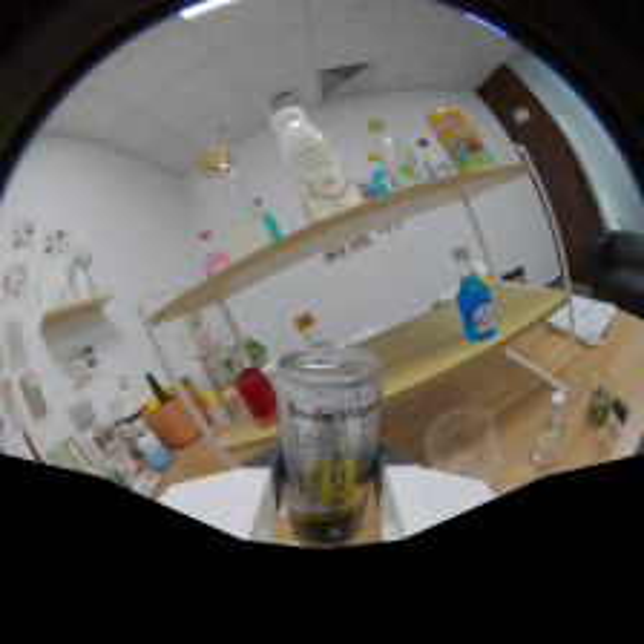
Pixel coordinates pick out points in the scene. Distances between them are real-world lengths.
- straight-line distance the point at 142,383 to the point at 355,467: 90 centimeters
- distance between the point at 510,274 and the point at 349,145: 185 centimeters
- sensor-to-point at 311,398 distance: 10 centimeters
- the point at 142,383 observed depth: 71 centimeters
